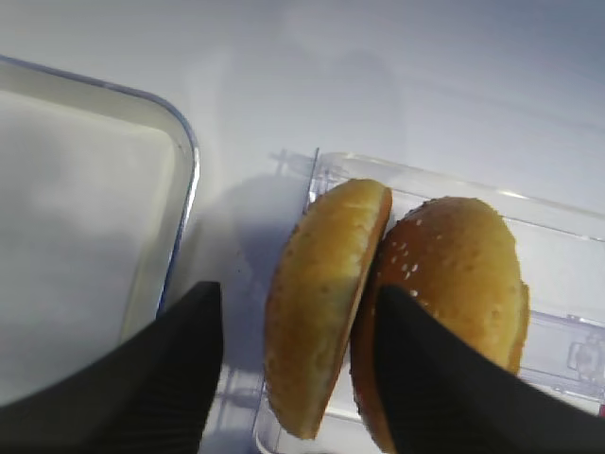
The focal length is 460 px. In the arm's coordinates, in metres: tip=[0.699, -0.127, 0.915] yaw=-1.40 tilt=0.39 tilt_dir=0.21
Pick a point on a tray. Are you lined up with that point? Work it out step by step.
Tray: pixel (560, 238)
Spot straight below the gripper: (303, 299)
Gap right in the image ≈ 0.128 m
Gap up in the image ≈ 0.014 m
Image right, in the arm's axes = (cos(yaw), sin(yaw)) = (cos(-1.40), sin(-1.40)) = (0.170, -0.985)
Image up, in the arm's axes = (-sin(yaw), cos(yaw)) = (0.985, 0.170)
Move = gap right × image right + gap up × image up = 0.128 × (0.170, -0.985) + 0.014 × (0.985, 0.170) = (0.036, -0.124) m
New position = tip + move = (0.699, -0.127) + (0.036, -0.124) = (0.735, -0.251) m
Length of the move = √(0.036² + (-0.124)²) = 0.129 m
Lined up (within 0.02 m)? 0.129 ≥ 0.02, so no
